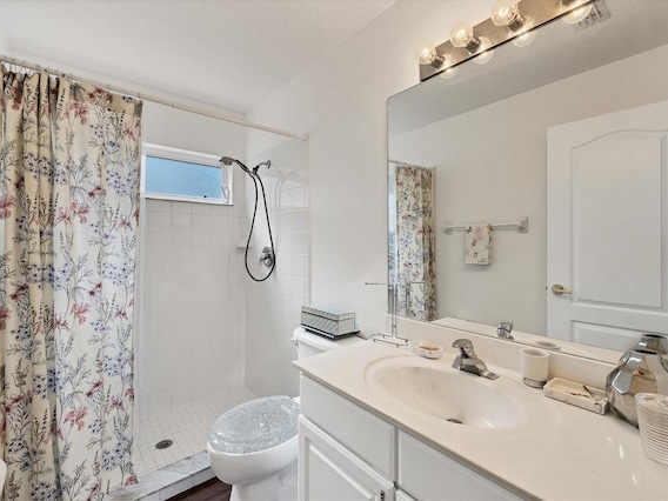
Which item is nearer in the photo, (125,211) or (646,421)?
(646,421)

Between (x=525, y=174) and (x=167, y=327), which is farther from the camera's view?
(x=167, y=327)

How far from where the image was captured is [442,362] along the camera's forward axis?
3.74ft

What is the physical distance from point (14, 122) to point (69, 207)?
0.37m

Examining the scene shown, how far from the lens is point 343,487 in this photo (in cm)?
91

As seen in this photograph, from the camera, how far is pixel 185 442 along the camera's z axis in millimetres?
1966

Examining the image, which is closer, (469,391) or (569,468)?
(569,468)

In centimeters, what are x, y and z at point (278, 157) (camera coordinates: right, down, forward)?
(-41, -68, 227)

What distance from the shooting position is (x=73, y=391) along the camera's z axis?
4.37ft

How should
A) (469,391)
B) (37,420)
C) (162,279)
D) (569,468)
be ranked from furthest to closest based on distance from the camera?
(162,279), (37,420), (469,391), (569,468)

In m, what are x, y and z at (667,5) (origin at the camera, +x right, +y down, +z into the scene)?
(0.89, -0.65, 0.85)

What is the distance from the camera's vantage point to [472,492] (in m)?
0.64

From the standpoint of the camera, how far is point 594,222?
0.93 m

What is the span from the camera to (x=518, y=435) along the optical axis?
700mm

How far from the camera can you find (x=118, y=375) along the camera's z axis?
57.5 inches

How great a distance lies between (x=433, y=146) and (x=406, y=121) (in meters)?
0.17

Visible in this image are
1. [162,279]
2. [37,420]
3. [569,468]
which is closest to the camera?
[569,468]

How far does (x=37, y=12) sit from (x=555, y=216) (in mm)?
2416

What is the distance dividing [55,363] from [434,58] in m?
2.01

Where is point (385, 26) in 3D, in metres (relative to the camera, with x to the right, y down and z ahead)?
(0.24, -1.06, 1.49)

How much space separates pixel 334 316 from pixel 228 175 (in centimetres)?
169

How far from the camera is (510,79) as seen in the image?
1.11m

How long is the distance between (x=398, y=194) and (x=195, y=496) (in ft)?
6.08
